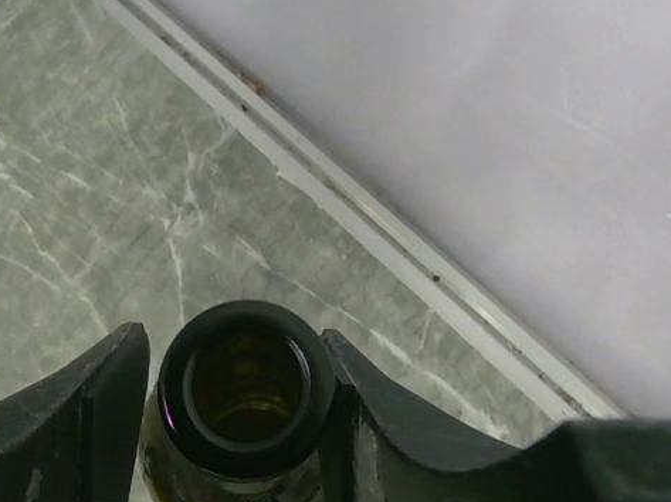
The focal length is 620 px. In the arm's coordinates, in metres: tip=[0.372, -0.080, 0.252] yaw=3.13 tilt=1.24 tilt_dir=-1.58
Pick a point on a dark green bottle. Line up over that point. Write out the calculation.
Dark green bottle: at (236, 410)
Where the gripper would land: (230, 342)
Gap right in the image: about 0.002 m
Gap up in the image: about -0.019 m
Image right, in the arm's axes = (cos(yaw), sin(yaw)) = (cos(3.13), sin(3.13)) = (-1.000, 0.012)
Image up, in the arm's axes = (-sin(yaw), cos(yaw)) = (-0.012, -1.000)
Move = gap right * image right + gap up * image up = 0.002 * (-1.000, 0.012) + (-0.019) * (-0.012, -1.000) = (-0.002, 0.019) m
Goal = tip + move = (0.372, -0.080) + (-0.002, 0.019) = (0.370, -0.061) m
Length of the move = sqrt((-0.002)^2 + 0.019^2) = 0.019 m
Lined up before moving (within 0.02 m)? 0.019 < 0.02, so yes
